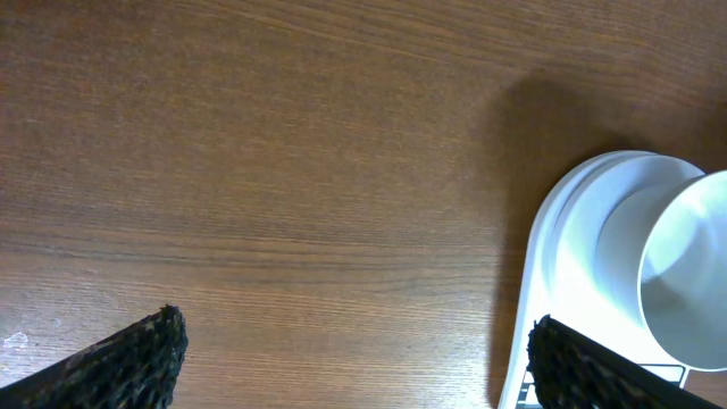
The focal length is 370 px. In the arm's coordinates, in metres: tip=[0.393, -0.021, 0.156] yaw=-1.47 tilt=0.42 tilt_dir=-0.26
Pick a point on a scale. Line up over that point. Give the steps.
Scale: at (561, 294)
Spot straight below the gripper: (325, 237)
Gap right in the picture ≈ 0.164 m
Gap up in the picture ≈ -0.038 m
Picture right, in the arm's axes = (cos(yaw), sin(yaw)) = (cos(-1.47), sin(-1.47)) = (0.101, -0.995)
Picture up, in the arm's axes = (-sin(yaw), cos(yaw)) = (0.995, 0.101)
Move = gap right * picture right + gap up * picture up = 0.164 * (0.101, -0.995) + (-0.038) * (0.995, 0.101) = (-0.021, -0.167) m
New position = tip + move = (0.393, -0.021) + (-0.021, -0.167) = (0.372, -0.188) m
Distance to move = sqrt((-0.021)^2 + (-0.167)^2) = 0.168 m
Already lined up (within 0.02 m)? 0.168 >= 0.02, so no
